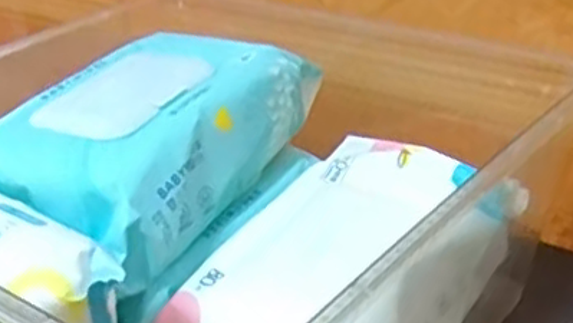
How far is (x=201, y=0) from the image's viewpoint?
0.58 m

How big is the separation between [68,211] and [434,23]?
0.893 feet

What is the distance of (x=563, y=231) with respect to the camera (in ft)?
1.76

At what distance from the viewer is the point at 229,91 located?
1.460 feet

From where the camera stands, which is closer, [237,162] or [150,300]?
[150,300]

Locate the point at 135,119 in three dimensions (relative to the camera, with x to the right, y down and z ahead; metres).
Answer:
(-0.077, -0.021, 0.418)

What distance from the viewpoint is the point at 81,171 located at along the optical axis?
15.31 inches

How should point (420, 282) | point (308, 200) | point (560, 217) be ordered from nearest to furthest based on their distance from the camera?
point (420, 282), point (308, 200), point (560, 217)

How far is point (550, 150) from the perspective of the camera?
1.697 ft

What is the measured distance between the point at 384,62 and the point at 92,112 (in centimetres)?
22.9

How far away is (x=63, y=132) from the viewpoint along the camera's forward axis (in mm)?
409

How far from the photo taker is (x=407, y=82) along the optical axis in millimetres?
575

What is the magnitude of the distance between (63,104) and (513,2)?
27.1 cm

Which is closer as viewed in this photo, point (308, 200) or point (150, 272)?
point (150, 272)

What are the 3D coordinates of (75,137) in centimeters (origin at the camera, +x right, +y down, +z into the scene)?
(-10.4, -1.2, 40.5)

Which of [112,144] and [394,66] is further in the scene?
[394,66]

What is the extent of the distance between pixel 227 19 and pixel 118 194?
0.774ft

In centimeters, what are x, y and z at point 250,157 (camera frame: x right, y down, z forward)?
(-2.0, -0.2, 45.8)

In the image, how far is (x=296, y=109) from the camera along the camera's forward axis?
0.49 m

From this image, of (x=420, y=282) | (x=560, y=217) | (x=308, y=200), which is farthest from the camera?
(x=560, y=217)

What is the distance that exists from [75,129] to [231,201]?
96 millimetres

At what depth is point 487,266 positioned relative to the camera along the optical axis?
0.45m
